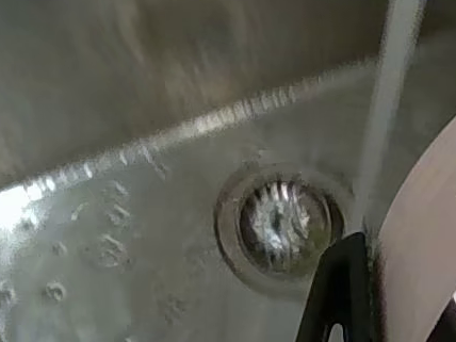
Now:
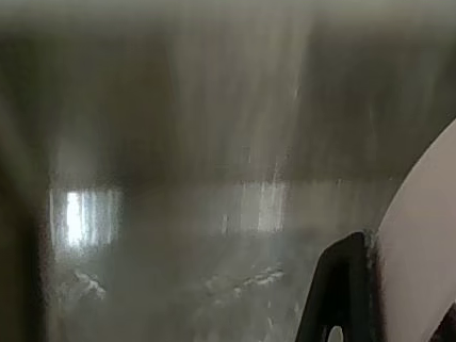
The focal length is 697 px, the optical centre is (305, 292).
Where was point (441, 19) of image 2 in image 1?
out of view
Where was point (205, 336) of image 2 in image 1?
[115, 286]
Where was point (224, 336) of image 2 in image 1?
[131, 281]
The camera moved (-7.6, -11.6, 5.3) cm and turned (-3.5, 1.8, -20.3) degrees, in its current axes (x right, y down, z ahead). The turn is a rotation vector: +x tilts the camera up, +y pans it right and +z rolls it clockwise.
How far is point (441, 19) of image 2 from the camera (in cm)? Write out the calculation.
Match in image 1: out of view, so can't triangulate
Depth ≈ 31.8 cm
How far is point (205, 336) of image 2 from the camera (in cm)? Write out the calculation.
Match in image 1: (115, 286)
Lens distortion: small
With the camera's turn undone = (115, 286) rotated by (3.5, -1.8, 20.3) degrees = (112, 174)
Parallax in y = 174 − 336 = -162 px
Pixels from centre = 174 − 292 = -118 px
Depth = (focal length × move down − pixels from centre × move ahead) / parallax = (697 × (-11.6) − (-118) × 5.3) / (-162) = (-8085.2 − (-625.4)) / (-162) = -7459.8 / (-162) = 46.0 cm
